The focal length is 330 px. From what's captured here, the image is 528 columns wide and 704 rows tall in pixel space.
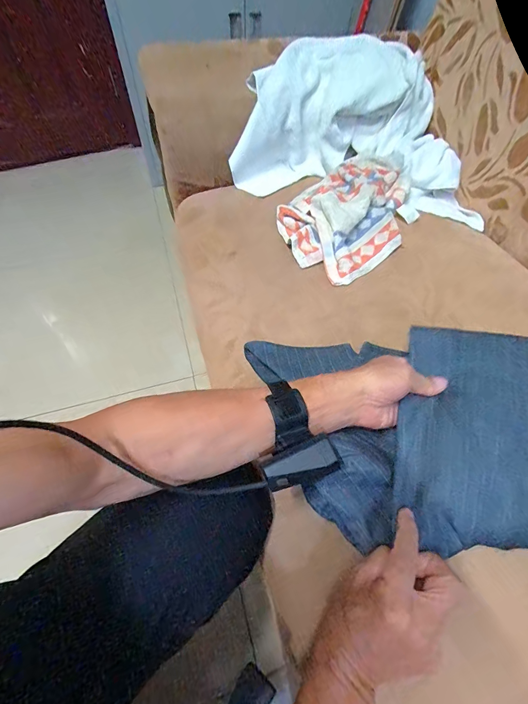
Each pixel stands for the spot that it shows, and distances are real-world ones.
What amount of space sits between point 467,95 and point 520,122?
0.17m

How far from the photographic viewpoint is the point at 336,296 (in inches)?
21.98

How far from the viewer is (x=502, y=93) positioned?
643 millimetres

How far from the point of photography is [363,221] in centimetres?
63.2

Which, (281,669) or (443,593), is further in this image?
(281,669)

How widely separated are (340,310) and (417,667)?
1.377 feet

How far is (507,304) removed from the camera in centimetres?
53.4

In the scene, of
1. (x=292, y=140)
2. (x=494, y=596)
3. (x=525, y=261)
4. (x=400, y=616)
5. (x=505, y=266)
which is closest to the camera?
(x=400, y=616)

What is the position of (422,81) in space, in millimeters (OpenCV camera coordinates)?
(364, -621, 740)

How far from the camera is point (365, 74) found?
71.4cm

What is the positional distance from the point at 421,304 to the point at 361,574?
1.343 feet

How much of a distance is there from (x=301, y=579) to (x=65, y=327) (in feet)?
2.67

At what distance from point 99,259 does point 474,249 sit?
3.038 feet

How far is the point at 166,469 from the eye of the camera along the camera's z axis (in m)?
0.29

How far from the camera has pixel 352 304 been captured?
545 mm

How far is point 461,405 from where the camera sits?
0.36 m

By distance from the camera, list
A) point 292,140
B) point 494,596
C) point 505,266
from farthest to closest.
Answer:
point 292,140 > point 505,266 > point 494,596

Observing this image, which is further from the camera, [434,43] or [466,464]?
[434,43]

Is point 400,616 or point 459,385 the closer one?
point 400,616

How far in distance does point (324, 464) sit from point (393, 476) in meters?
0.10

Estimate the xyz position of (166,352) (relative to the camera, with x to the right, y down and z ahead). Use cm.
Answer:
(-29.4, 0.1, 101.8)

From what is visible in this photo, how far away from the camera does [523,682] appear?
30.0 cm

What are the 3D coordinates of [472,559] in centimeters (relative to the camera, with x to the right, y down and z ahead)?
(21.8, 21.6, 34.8)
